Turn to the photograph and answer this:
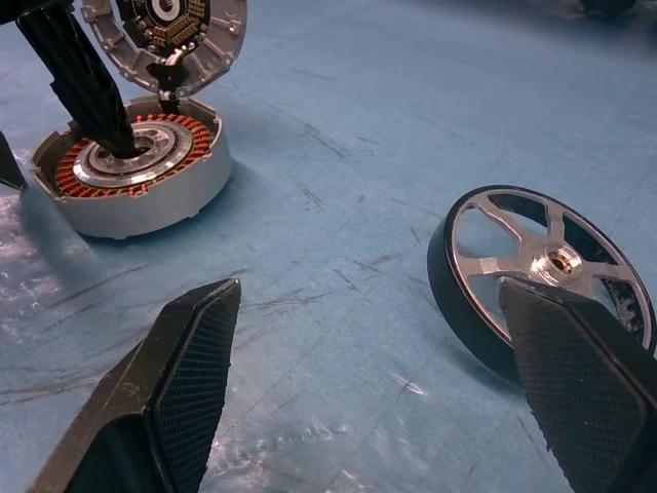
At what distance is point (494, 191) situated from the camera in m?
0.172

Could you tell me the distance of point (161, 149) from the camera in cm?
21.2

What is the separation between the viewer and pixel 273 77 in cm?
32.1

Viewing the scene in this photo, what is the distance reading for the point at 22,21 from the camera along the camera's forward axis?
15.9cm

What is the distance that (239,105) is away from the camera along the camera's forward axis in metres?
0.294

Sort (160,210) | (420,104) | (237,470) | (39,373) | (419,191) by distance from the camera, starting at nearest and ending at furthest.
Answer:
(237,470) < (39,373) < (160,210) < (419,191) < (420,104)

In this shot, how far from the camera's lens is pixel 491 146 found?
25.2 centimetres

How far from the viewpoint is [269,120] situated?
0.279 m

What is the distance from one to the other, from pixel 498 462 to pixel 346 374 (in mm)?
59

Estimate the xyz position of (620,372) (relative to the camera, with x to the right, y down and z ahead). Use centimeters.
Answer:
(4.6, 2.0, 6.2)

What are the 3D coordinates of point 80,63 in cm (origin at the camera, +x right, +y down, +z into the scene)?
(-10.6, -8.1, 17.7)

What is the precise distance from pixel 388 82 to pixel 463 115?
2.61 inches

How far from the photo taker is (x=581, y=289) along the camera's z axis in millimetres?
148

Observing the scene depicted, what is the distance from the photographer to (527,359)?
90mm

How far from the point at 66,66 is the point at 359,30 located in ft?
0.921

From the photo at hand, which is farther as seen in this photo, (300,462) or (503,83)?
(503,83)

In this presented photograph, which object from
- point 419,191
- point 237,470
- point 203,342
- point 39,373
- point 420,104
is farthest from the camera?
point 420,104

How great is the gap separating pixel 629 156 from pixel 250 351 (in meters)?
0.248

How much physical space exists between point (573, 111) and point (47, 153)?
325 mm

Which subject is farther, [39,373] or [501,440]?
[39,373]

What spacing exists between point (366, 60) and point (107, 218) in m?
0.244

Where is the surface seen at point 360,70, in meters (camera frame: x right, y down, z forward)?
(0.031, -0.141, 0.324)

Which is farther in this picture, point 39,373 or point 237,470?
point 39,373
